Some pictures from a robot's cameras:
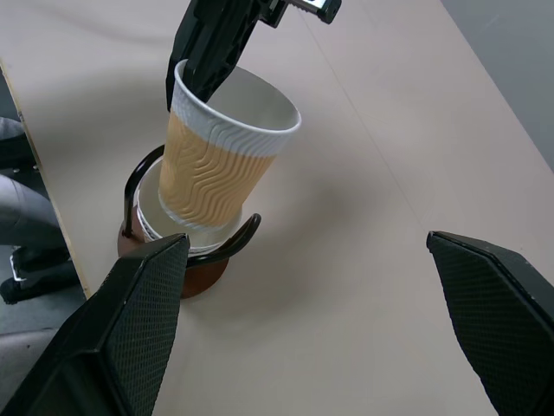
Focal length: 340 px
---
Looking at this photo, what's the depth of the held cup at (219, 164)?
192 mm.

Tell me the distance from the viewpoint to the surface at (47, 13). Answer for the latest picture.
385 mm.

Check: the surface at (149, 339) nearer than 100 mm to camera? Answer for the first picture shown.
Yes.

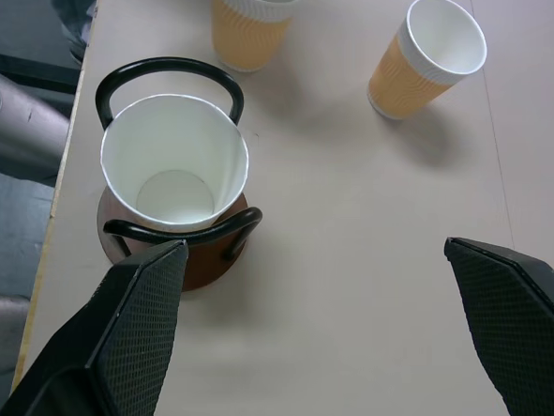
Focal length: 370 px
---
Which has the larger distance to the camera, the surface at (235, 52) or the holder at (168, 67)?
The surface at (235, 52).

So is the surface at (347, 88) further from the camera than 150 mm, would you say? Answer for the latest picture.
Yes.

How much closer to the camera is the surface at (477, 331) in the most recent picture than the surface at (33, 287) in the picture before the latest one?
810 mm.

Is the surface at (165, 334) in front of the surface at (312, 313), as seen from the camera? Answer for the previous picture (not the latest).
Yes.

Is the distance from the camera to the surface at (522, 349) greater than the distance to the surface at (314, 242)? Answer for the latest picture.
No.

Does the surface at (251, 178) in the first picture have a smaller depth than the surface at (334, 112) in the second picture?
Yes.

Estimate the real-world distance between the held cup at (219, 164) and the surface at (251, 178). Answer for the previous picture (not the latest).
26 mm.

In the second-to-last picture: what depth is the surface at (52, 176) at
321 mm.

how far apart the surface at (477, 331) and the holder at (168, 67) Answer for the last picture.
161 mm.

